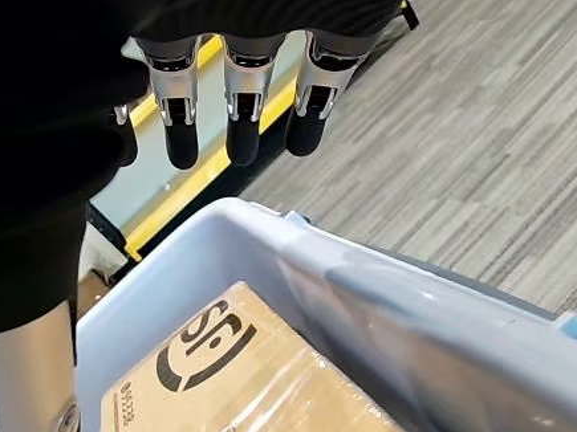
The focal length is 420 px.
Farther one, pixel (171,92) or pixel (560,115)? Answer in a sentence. Pixel (560,115), it's more distant.
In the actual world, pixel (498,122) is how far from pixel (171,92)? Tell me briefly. Best guess: 886 mm.
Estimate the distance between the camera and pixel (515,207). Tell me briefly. 720 mm.
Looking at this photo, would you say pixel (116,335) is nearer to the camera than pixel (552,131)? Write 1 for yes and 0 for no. 1
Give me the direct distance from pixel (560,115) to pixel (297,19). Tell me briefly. Roughly 884 mm.
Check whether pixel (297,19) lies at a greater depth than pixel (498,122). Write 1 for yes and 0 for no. 0
